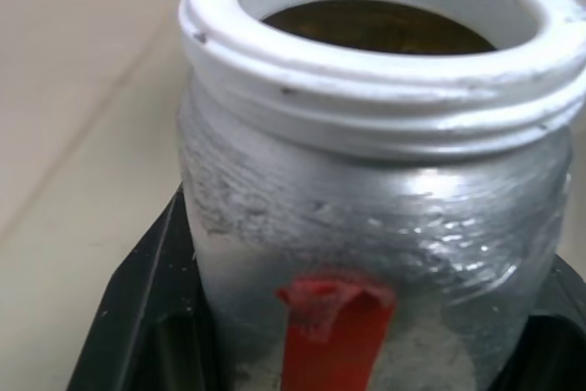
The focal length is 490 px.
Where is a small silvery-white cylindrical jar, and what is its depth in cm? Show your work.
Position in the image: (461, 191)
Edge pixels: (183, 182), (566, 182)
Size in pixels = 566 - 183 = 383 px
True size ≈ 4.6 cm
Depth = focal length × true size / size in pixels = 490 × 4.6 / 383 = 5.9 cm
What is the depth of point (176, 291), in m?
0.062
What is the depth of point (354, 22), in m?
0.070
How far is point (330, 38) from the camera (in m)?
0.071
